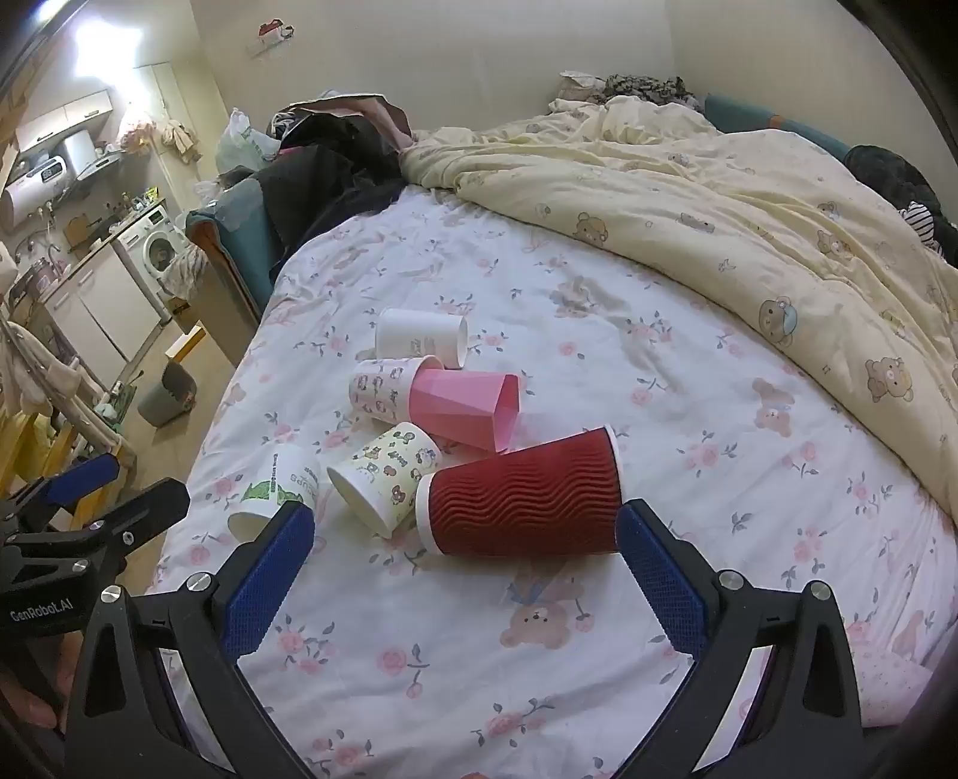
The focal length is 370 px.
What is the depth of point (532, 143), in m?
0.880
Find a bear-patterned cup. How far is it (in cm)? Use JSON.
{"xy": [377, 482], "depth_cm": 24.4}
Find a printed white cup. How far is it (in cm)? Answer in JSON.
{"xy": [287, 474], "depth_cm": 26.2}
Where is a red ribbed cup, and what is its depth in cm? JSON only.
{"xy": [550, 498], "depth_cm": 20.0}
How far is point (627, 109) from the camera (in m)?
0.801
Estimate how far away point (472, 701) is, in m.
0.174
